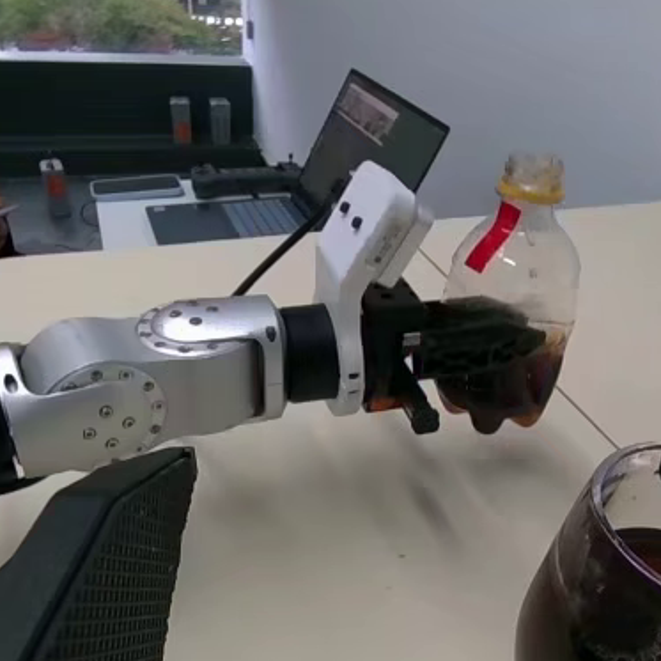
Query: How wide does the hand have to open to take the yellow cap at (534, 176)?
Result: 30 millimeters
Query: what depth is the bottle at (514, 270) at
Result: 343 millimeters
Query: Estimate how far from the lens the yellow cap at (534, 176) is.
Result: 328 millimeters
